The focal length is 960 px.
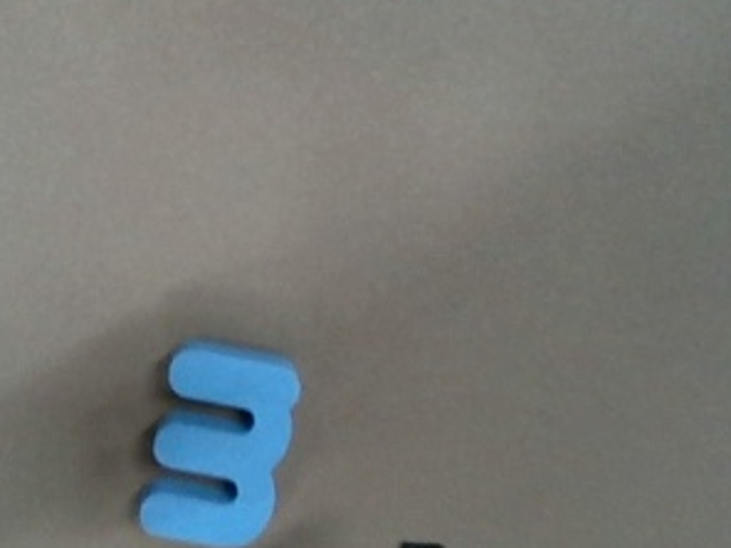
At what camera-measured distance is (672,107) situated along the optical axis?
0.607 ft

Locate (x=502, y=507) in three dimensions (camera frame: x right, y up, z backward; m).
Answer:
(0.026, -0.046, -0.194)

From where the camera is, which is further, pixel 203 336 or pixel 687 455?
pixel 687 455

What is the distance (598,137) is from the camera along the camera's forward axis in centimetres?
18.3

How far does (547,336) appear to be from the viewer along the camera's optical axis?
0.189m

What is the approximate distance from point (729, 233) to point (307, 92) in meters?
0.085

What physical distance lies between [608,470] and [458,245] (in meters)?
0.055

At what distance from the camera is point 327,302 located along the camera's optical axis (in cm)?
18.0

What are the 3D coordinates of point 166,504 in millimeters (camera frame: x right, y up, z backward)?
(-37, -43, -174)

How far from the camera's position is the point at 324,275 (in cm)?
17.9

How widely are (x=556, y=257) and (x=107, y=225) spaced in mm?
84

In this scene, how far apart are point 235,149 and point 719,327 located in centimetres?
10.0

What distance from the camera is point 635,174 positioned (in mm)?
186

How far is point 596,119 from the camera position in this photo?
0.183 meters

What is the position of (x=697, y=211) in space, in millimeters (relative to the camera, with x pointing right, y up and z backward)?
(62, 12, -190)

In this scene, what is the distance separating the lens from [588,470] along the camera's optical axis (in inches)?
7.70

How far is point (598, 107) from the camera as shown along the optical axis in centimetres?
18.2

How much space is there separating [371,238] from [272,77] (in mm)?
35

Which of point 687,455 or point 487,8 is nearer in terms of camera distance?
point 487,8

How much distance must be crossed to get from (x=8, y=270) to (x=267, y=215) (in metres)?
0.048
